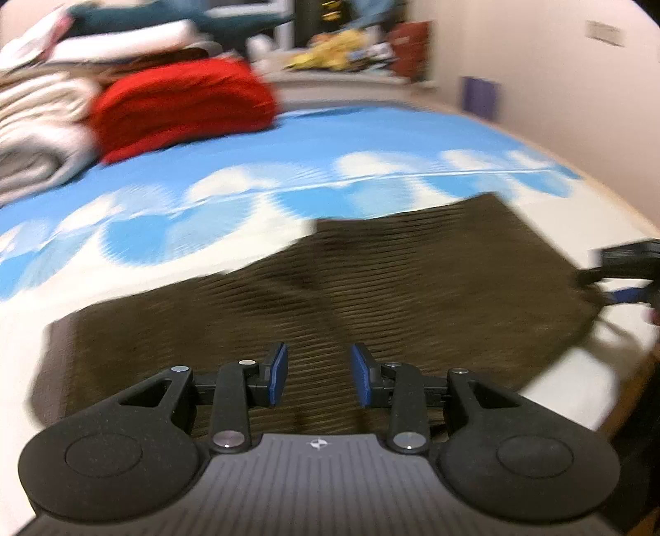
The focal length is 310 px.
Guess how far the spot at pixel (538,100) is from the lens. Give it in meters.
It's about 1.024 meters away.
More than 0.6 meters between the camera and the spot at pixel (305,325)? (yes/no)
no
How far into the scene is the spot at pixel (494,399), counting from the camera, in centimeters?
Roughly 7.6 centimeters from the viewpoint.
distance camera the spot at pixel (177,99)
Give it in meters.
Depth: 0.686 meters.
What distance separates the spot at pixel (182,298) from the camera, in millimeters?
Looks like 267 millimeters.
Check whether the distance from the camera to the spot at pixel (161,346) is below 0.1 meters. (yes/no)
no
